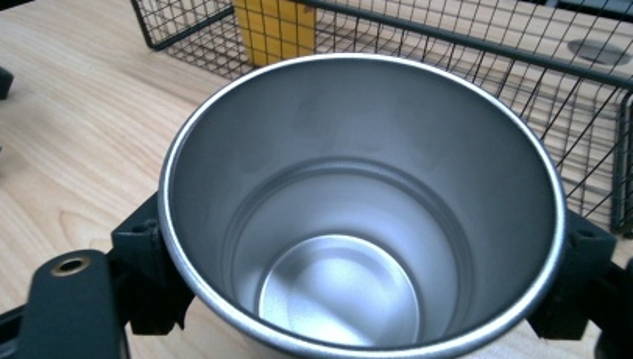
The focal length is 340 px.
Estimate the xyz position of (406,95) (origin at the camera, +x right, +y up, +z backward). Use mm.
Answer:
(24, 22, -90)

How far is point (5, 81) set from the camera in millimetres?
251

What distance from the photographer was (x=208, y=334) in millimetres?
144

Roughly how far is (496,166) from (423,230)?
0.099 ft

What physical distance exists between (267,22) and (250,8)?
1.5 centimetres

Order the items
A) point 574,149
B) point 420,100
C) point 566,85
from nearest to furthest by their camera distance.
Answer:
point 420,100, point 574,149, point 566,85

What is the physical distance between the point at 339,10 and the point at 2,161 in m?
0.229

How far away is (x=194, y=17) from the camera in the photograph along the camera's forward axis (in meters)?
0.352

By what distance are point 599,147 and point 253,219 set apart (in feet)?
0.783

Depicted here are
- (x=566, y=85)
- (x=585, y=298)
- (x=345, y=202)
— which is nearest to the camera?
(x=585, y=298)

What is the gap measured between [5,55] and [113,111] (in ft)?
0.517

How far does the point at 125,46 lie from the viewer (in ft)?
1.031

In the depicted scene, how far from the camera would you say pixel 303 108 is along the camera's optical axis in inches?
3.66

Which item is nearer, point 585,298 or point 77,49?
point 585,298

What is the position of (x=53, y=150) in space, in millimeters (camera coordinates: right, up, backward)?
(-172, 19, -219)

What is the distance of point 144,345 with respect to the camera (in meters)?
0.141

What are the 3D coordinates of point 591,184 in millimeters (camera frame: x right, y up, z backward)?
(161, -3, -198)

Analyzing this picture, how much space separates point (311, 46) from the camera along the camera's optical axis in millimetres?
283

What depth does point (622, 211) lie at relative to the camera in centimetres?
18.4

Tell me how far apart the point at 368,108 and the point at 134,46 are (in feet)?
1.004

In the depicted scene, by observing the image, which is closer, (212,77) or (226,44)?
(212,77)

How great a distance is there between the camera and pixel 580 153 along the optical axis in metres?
0.215
